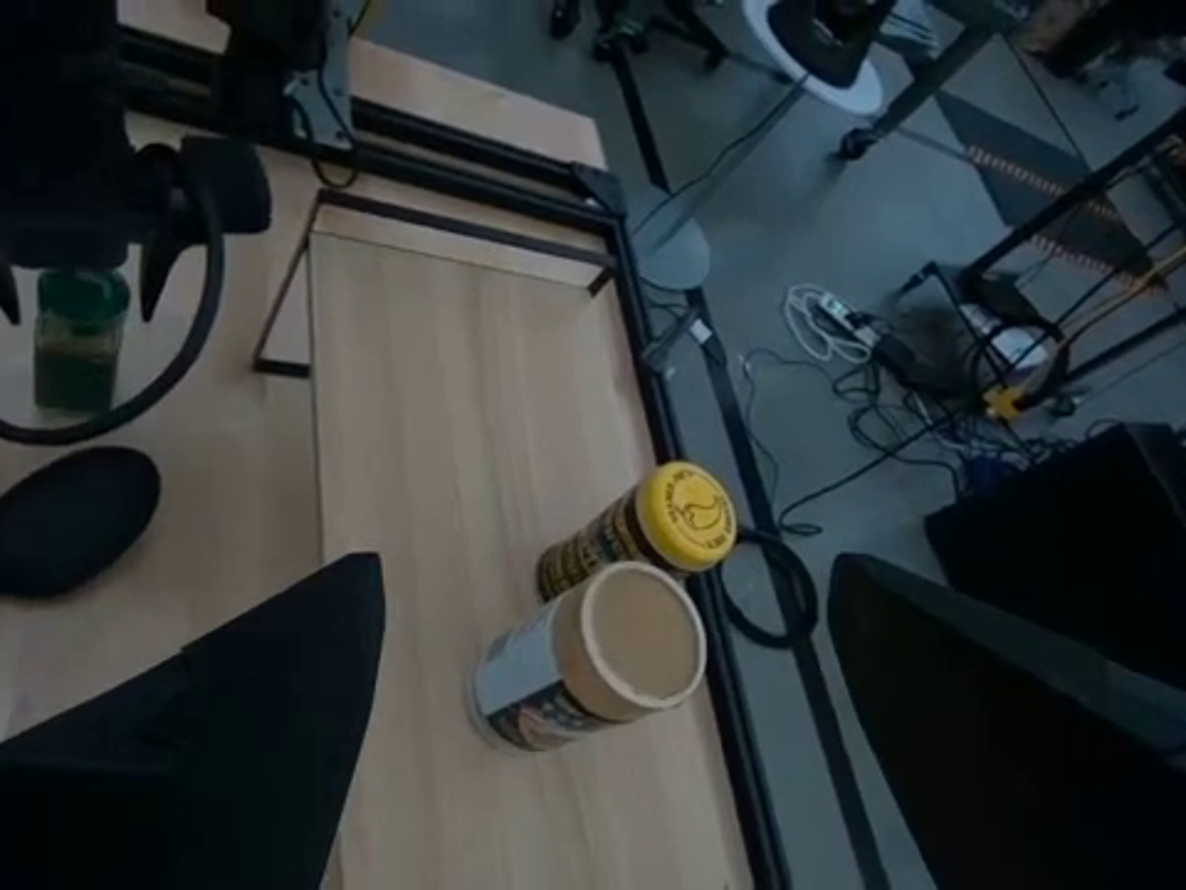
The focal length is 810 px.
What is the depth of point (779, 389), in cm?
216.2
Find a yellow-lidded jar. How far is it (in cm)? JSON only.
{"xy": [668, 527], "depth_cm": 35.3}
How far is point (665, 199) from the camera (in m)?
2.33
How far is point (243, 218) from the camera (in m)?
0.41
